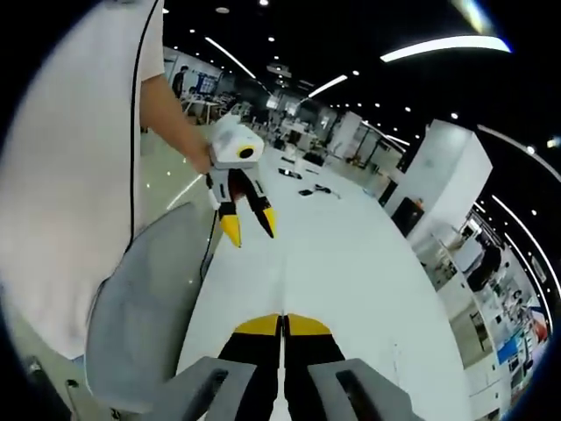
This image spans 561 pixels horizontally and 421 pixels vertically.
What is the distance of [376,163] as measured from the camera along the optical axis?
198.13 inches

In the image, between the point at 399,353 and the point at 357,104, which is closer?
the point at 399,353

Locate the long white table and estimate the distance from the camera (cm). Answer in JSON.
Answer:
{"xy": [351, 264], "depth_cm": 67.6}

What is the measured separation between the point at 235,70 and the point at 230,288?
5.723m

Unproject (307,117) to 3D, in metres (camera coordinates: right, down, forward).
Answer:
(0.824, -3.384, 5.070)

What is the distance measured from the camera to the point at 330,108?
482.4 centimetres

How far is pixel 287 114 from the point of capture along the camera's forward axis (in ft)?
16.440

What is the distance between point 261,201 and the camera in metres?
0.290

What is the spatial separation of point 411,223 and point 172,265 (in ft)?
9.522

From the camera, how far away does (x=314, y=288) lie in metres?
0.513

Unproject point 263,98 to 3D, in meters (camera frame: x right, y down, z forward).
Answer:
(-0.524, -3.764, 4.577)

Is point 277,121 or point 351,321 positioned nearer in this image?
point 351,321

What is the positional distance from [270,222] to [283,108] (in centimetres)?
582.0

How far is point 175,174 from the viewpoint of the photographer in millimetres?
2494

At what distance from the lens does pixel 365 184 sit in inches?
205.80

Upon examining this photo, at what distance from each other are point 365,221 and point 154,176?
275.5 cm

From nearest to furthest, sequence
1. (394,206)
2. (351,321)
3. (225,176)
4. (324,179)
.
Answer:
(225,176)
(351,321)
(324,179)
(394,206)

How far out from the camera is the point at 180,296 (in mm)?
339
